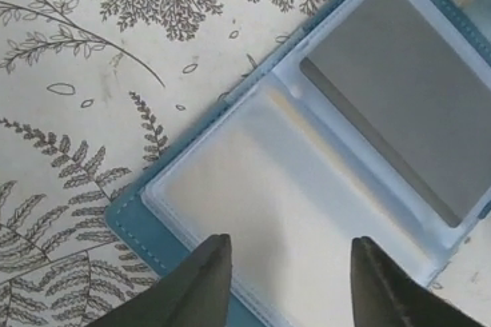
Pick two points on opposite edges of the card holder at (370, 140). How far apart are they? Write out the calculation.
Physical size ≈ 10.0 cm
Opposite edges: (246, 80), (441, 269)
Size in pixels = sqrt((441 - 246)^2 + (269 - 80)^2) = 272 px
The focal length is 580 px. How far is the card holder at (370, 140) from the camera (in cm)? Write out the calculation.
Depth = focal length * physical size / size in pixels = 580 * 10.0 / 272 = 21.3 cm
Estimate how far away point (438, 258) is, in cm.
21.4
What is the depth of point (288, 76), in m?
0.208
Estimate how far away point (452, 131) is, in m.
0.223
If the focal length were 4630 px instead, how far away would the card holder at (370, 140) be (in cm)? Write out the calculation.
Depth = focal length * physical size / size in pixels = 4630 * 10.0 / 272 = 170.2 cm
